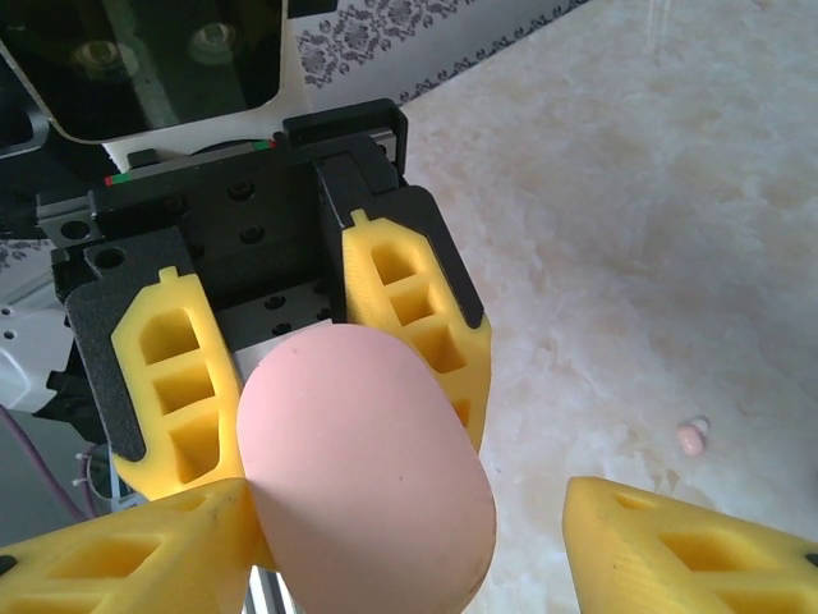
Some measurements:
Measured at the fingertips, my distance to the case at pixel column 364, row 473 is 1.4cm.
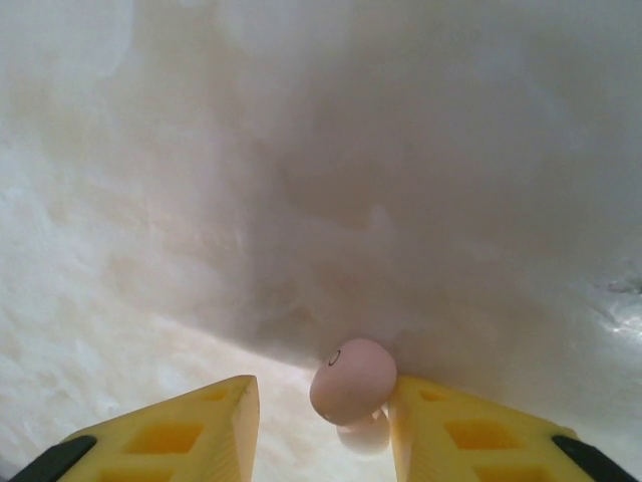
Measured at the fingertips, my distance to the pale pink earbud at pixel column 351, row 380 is 1.3cm.
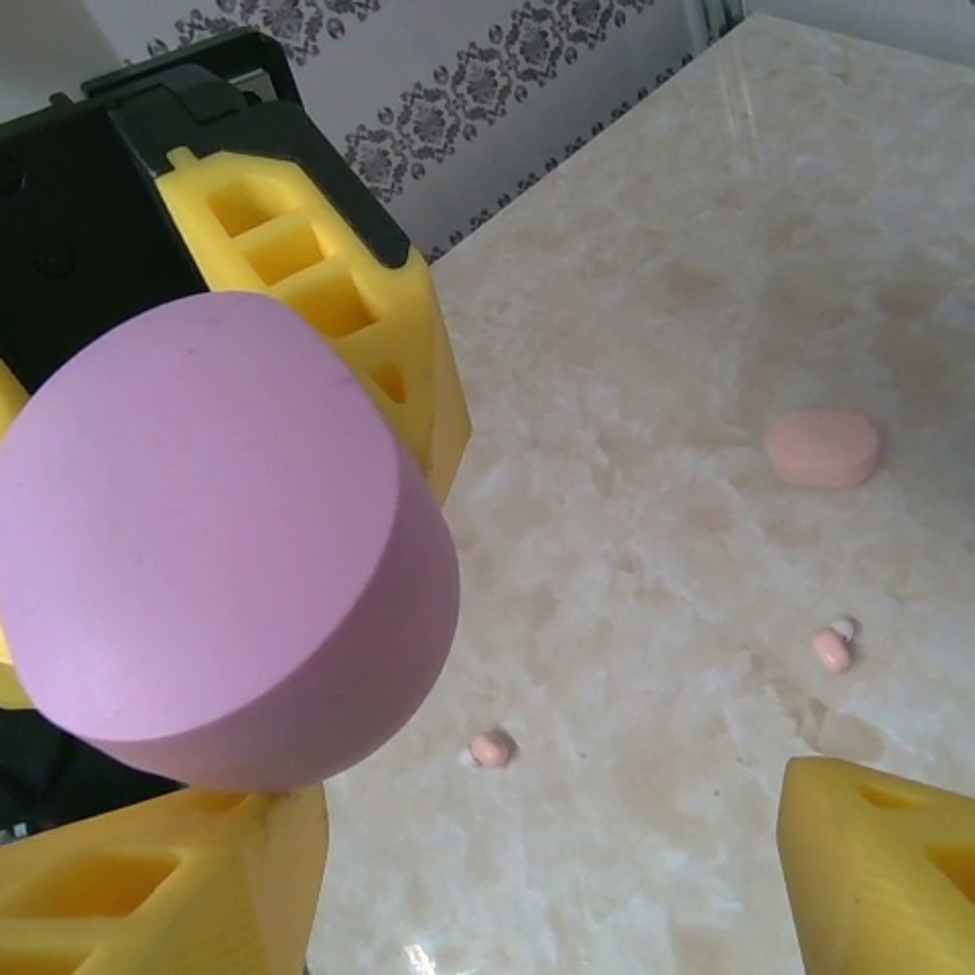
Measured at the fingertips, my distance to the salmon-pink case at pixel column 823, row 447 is 37.3cm.
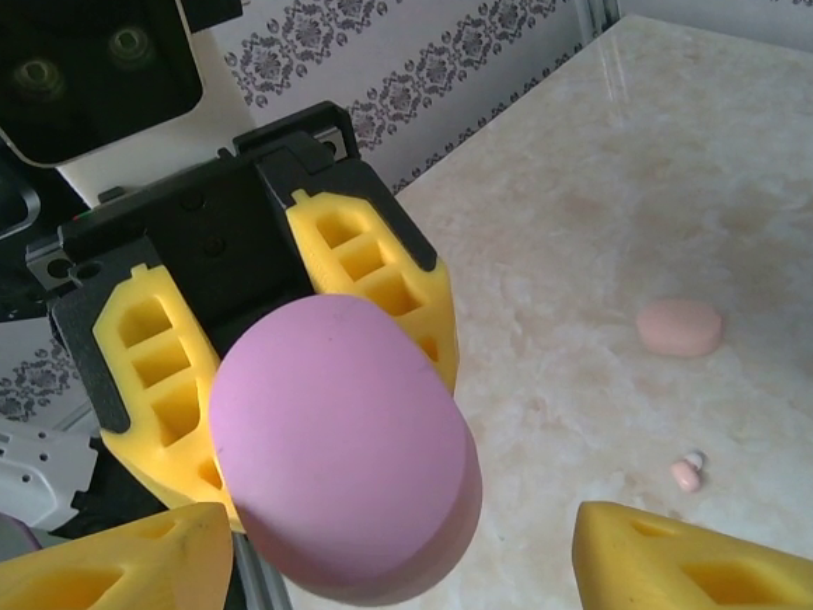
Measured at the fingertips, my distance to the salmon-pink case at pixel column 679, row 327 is 38.7cm.
